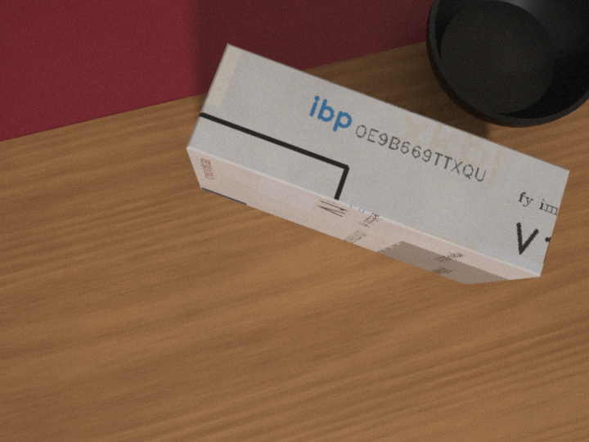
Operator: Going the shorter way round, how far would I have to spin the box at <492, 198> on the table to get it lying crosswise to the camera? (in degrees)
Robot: 19
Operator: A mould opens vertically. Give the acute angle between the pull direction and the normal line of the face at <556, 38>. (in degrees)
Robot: 48
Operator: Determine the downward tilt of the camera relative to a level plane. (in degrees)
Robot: 81
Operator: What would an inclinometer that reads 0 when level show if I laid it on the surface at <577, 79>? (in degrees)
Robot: 65
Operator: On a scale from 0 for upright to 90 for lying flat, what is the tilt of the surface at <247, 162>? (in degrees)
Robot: 89
